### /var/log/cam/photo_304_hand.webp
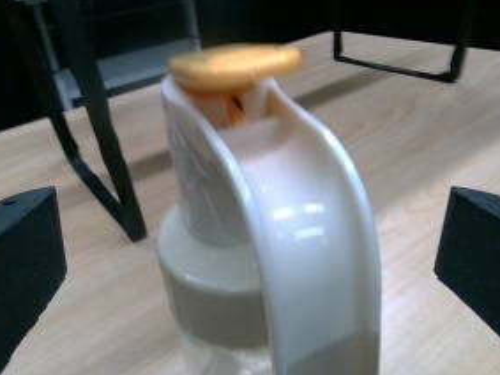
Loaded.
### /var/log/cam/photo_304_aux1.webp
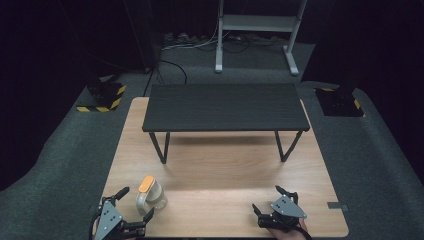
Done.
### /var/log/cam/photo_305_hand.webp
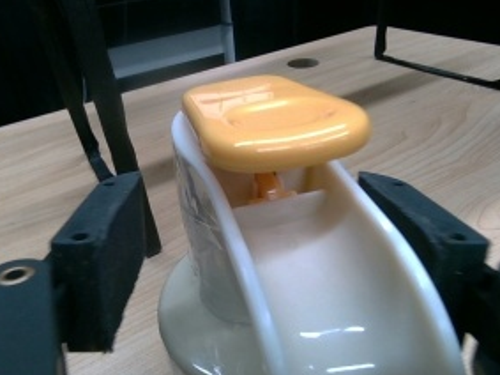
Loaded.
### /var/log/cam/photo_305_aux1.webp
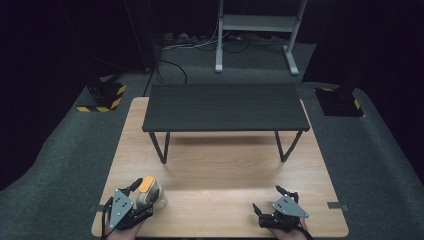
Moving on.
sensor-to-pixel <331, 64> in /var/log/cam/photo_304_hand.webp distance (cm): 63
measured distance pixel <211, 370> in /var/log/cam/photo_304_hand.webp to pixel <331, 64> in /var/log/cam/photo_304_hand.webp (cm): 54
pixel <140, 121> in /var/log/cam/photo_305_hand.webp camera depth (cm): 47
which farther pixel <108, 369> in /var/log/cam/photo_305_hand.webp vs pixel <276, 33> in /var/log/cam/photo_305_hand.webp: pixel <276, 33> in /var/log/cam/photo_305_hand.webp
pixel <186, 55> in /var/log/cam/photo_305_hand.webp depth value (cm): 199
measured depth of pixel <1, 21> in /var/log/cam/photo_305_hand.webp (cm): 164
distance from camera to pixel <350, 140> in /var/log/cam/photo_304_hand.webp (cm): 40
